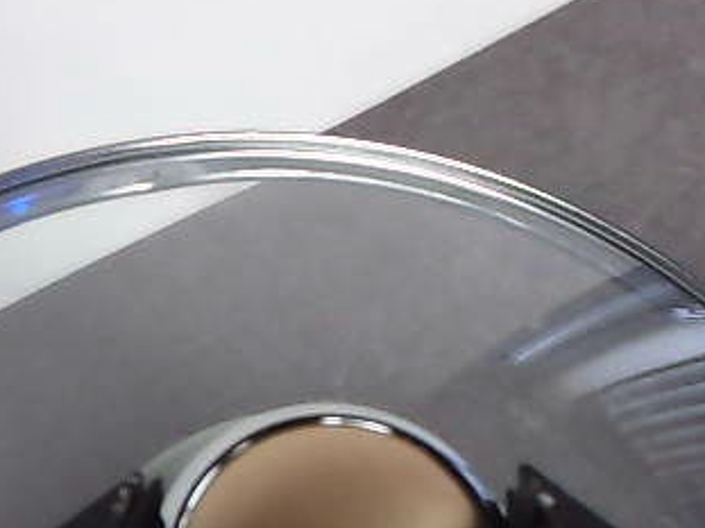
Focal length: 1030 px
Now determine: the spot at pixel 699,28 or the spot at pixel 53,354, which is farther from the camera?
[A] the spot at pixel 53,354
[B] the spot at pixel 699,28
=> [B]
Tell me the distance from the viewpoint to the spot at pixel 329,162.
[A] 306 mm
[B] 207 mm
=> [B]
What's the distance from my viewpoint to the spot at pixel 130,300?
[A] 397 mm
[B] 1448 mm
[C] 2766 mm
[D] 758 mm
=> [D]
